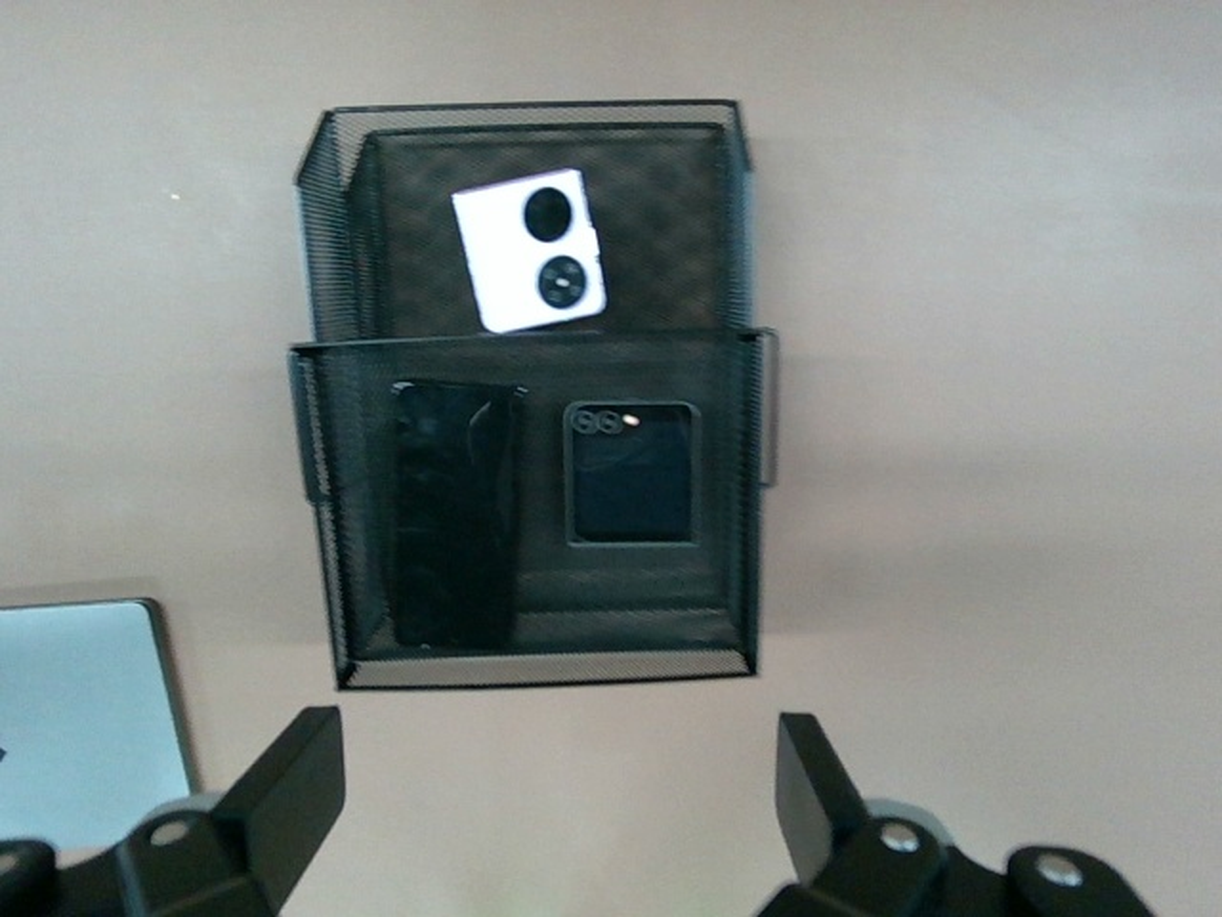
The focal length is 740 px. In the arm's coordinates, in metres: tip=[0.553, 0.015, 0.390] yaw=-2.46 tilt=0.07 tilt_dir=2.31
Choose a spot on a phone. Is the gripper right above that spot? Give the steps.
Phone: pixel (631, 449)
Where the gripper would land: (589, 485)
Offset right in the image: about 0.023 m
Offset up in the image: about 0.020 m
Image right, in the arm's axes = (cos(yaw), sin(yaw)) = (cos(-2.46), sin(-2.46)) = (-0.777, -0.630)
Image up, in the arm's axes = (-sin(yaw), cos(yaw)) = (0.630, -0.777)
Move = offset right * image right + offset up * image up = 0.023 * (-0.777, -0.630) + 0.020 * (0.630, -0.777) = (-0.005, -0.030) m
Goal = tip + move = (0.553, 0.015) + (-0.005, -0.030) = (0.548, -0.015) m
Length of the move = sqrt((-0.005)^2 + (-0.030)^2) = 0.030 m
Lined up (within 0.02 m)? 0.030 >= 0.02, so no
